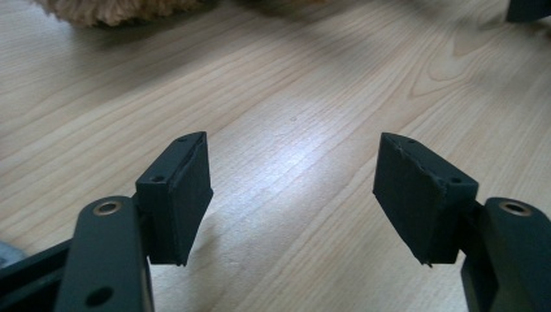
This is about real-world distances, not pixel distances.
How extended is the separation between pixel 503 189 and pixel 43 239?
220mm

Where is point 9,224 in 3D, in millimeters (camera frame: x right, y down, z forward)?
(-106, 27, 112)

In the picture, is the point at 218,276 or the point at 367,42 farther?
the point at 367,42

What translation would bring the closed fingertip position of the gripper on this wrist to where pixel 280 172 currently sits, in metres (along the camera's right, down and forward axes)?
(-0.003, 0.013, 0.033)

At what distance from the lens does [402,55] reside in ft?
0.68

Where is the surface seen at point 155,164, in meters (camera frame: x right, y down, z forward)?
(-0.033, 0.002, 0.078)

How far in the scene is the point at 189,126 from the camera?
14.8cm

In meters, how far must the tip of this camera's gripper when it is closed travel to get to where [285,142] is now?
0.04

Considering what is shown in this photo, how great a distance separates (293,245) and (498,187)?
119 millimetres

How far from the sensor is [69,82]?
15.4 centimetres

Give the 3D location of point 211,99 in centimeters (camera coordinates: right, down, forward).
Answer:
(-3.7, -3.2, 16.1)

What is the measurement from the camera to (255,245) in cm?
12.0

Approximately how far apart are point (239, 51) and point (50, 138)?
117mm

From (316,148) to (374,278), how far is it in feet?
0.22

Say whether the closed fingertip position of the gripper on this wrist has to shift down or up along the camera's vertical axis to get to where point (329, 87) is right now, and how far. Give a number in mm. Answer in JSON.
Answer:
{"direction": "up", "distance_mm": 39}

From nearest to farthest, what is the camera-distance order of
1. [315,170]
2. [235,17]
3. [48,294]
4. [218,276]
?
[48,294] → [218,276] → [315,170] → [235,17]

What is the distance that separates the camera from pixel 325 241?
125mm

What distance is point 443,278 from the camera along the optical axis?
12.2 cm

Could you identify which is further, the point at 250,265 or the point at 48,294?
the point at 250,265

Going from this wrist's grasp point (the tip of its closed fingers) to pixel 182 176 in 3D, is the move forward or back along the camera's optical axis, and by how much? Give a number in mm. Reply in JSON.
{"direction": "back", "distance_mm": 31}

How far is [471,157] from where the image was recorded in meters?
0.16

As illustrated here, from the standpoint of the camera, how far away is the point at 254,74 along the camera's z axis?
176mm

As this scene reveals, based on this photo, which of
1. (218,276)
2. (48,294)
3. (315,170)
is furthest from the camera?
(315,170)

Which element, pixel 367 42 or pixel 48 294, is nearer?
pixel 48 294

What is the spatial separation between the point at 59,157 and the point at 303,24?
17.8 cm

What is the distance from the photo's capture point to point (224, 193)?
0.13 m

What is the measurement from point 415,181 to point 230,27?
6.68 inches
